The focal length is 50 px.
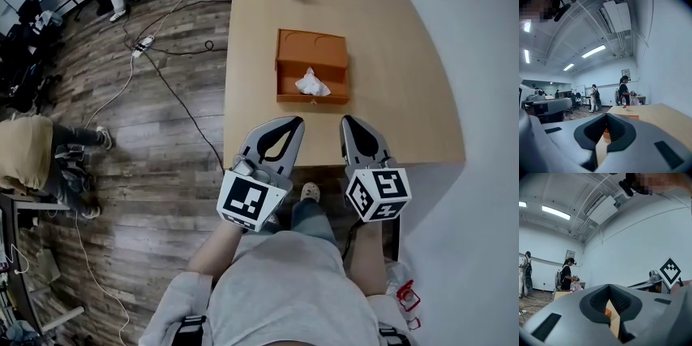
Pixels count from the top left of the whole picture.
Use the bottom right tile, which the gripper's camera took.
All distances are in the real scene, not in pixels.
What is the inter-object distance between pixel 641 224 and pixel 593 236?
7.083 feet

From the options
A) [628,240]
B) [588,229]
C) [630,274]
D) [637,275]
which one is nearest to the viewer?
[637,275]

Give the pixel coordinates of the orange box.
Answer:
(608,312)

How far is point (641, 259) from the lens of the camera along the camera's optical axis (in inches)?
30.03

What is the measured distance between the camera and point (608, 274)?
1.24 meters

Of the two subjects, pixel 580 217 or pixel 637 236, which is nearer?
pixel 637 236

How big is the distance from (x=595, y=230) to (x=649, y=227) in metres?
2.22

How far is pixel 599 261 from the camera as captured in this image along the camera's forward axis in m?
1.62

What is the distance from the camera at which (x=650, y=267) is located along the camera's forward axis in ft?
2.05

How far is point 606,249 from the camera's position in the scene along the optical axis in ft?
4.89

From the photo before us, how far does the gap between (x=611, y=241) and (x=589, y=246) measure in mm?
1532

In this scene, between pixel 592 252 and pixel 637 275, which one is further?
pixel 592 252

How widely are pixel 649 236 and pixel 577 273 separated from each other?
3252 mm

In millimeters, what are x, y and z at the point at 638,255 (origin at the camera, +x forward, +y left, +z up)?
(812, -590, 64)

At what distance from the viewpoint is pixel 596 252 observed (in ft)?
6.10

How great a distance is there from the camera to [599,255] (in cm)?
166.8

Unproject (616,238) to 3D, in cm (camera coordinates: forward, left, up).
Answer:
(127.7, -29.6, 55.4)

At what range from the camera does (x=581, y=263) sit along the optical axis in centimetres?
277.8
